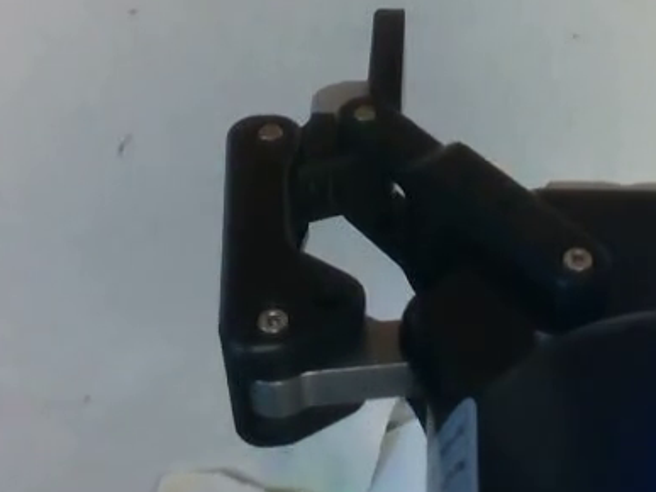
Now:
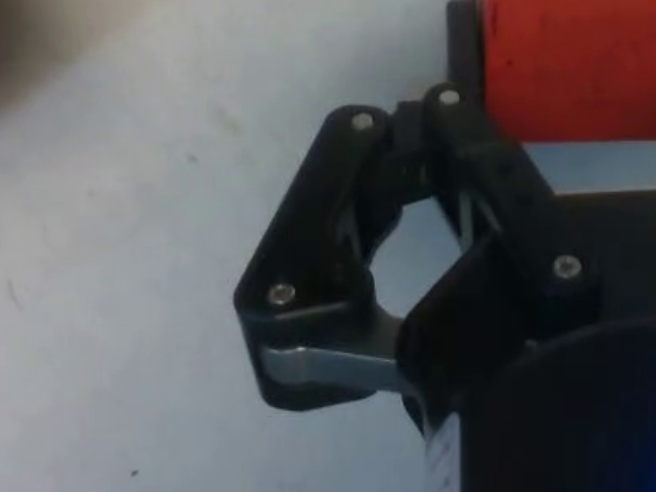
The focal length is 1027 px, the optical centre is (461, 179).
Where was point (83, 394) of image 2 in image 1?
out of view
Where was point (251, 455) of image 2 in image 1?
[235, 34]
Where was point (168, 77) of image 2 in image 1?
out of view
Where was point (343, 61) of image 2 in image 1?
out of view
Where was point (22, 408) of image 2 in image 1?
out of view
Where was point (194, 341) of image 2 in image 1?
out of view
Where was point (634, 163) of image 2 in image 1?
out of view
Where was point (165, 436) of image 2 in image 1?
out of view
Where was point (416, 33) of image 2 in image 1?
out of view
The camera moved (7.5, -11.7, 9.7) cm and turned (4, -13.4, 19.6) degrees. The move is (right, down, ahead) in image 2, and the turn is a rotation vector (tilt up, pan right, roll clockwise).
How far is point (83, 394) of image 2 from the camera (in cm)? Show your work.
Same point in image 1: out of view, so can't triangulate
Depth ≈ 36.1 cm
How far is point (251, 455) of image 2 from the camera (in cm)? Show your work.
Same point in image 1: (235, 34)
Lens distortion: small
With the camera's turn undone = (235, 34) rotated by (-4, 13.4, -19.6) degrees = (453, 150)
Parallax in y = 150 − 455 = -305 px
Pixels from centre = 150 − 179 = -29 px
Depth = (focal length × move down − pixels from centre × move ahead) / parallax = (1027 × (-11.7) − (-29) × 9.7) / (-305) = (-12015.9 − (-281.3)) / (-305) = -11734.6 / (-305) = 38.5 cm
